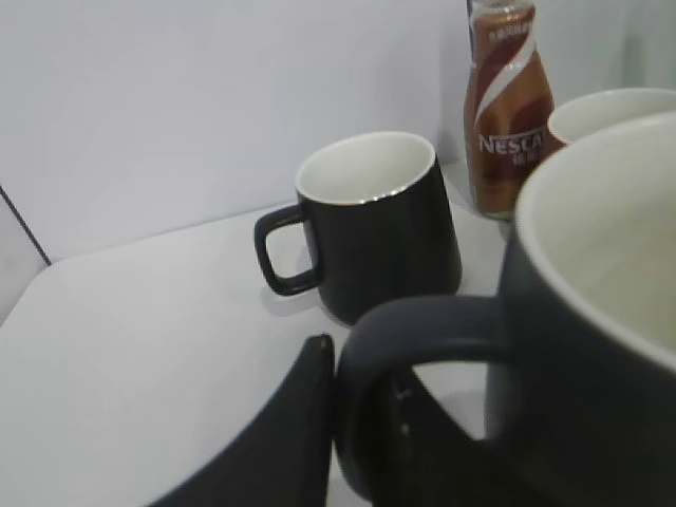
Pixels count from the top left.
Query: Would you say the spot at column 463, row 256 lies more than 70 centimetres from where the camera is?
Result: No.
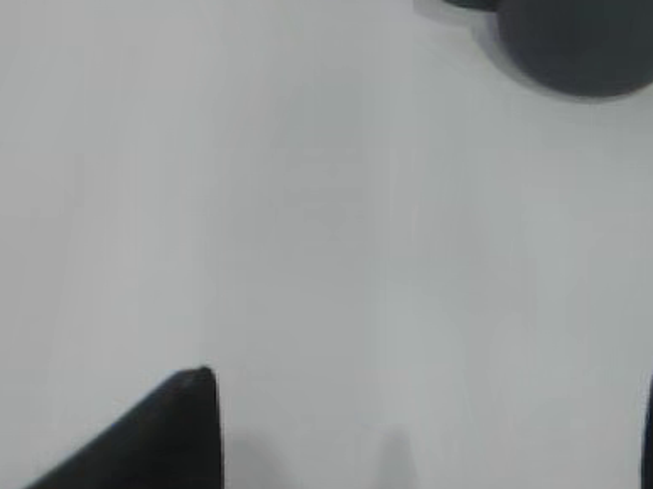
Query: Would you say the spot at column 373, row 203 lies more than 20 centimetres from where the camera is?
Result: Yes.
